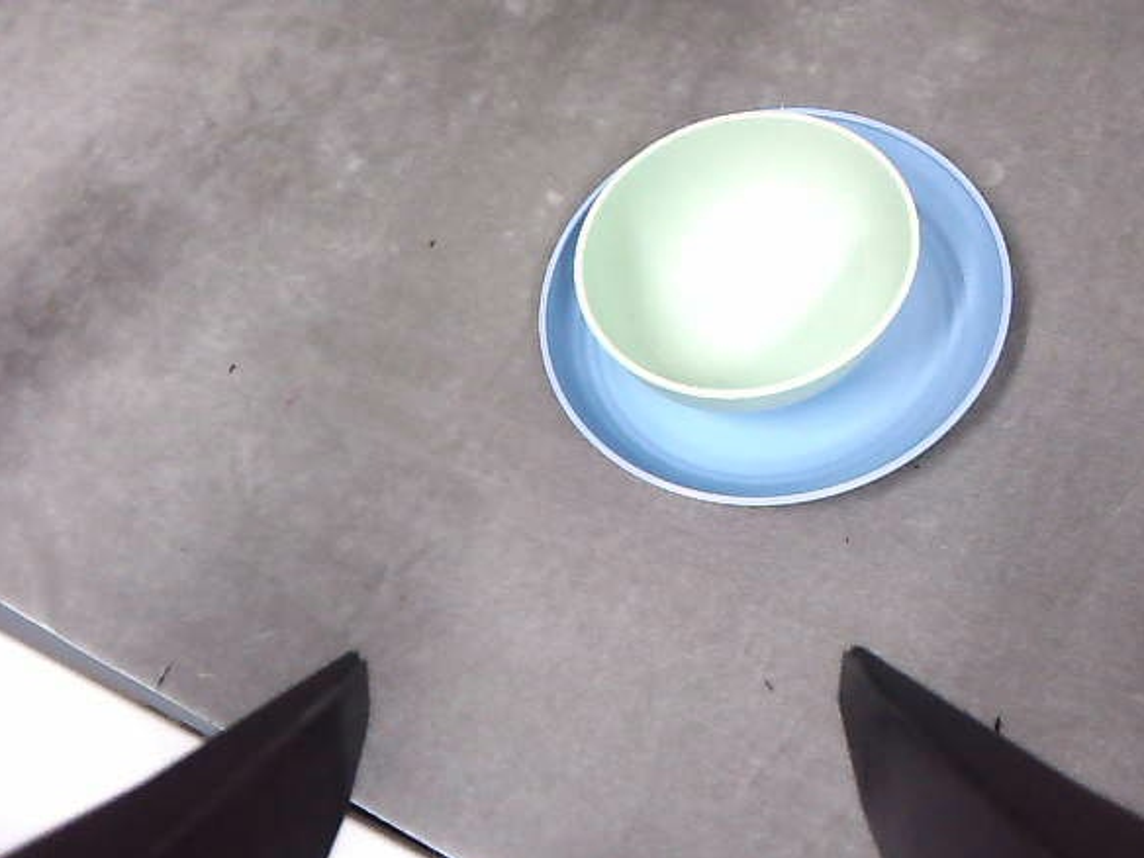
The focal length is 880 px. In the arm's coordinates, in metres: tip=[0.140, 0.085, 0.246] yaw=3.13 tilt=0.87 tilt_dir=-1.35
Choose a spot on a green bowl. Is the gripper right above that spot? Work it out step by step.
Green bowl: at (749, 257)
Where the gripper would land: (767, 828)
Offset right in the picture ≈ 0.012 m (measured parallel to the ground, though from here the point appears left of the landing spot)
Offset up in the picture ≈ 0.251 m
Picture right, in the arm's axes = (cos(yaw), sin(yaw)) = (cos(3.13), sin(3.13)) = (-1.000, 0.012)
Picture up, in the arm's axes = (-sin(yaw), cos(yaw)) = (-0.012, -1.000)
Move = offset right × picture right + offset up × picture up = 0.012 × (-1.000, 0.012) + 0.251 × (-0.012, -1.000) = (-0.015, -0.251) m
Target = tip + move = (0.140, 0.085) + (-0.015, -0.251) = (0.125, -0.166) m
Length of the move = √((-0.015)² + (-0.251)²) = 0.251 m
Lined up (within 0.02 m)? 0.251 ≥ 0.02, so no
